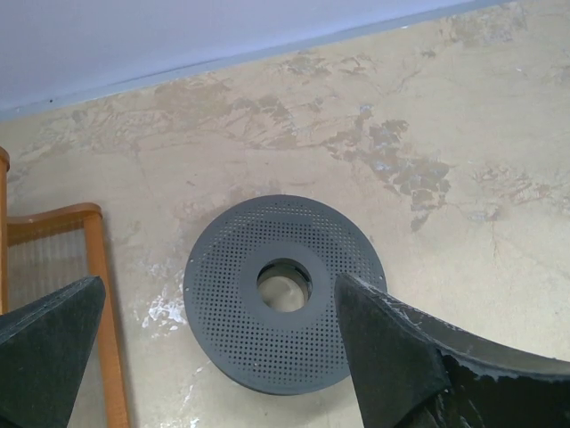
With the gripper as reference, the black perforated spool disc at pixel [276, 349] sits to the right.
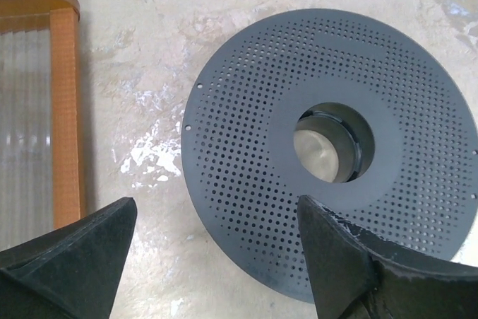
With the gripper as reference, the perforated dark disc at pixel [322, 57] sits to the right.
